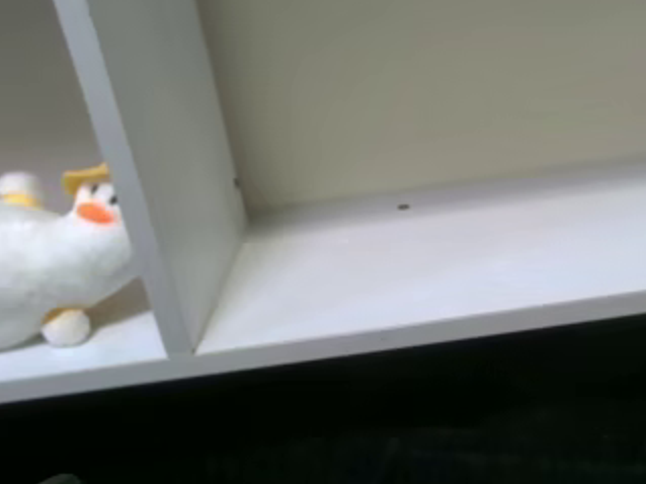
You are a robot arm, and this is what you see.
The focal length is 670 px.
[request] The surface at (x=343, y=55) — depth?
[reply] around 44.5 cm
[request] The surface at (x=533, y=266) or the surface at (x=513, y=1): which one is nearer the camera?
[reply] the surface at (x=533, y=266)
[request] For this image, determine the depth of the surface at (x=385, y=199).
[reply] around 47.4 cm
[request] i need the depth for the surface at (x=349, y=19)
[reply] around 43.6 cm
